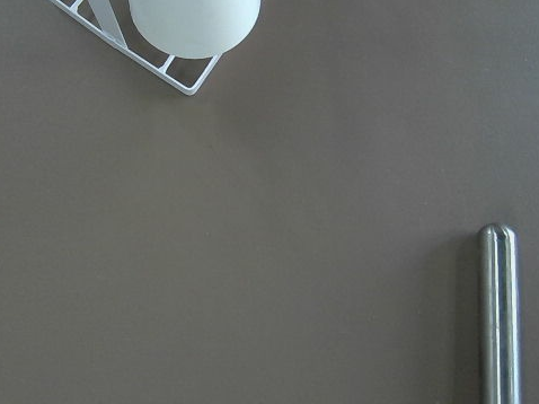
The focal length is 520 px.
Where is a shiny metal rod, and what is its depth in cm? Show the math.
Location: (500, 289)
Edge pixels: (481, 323), (519, 323)
Span in the image = 519 - 481 = 38 px
Physical span ≈ 2.4 cm
Depth = focal length * physical span / span in the image = 520 * 2.4 / 38 = 32.8 cm
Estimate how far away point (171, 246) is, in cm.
36.1
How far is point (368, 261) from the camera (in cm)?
36.4
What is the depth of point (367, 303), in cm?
35.9
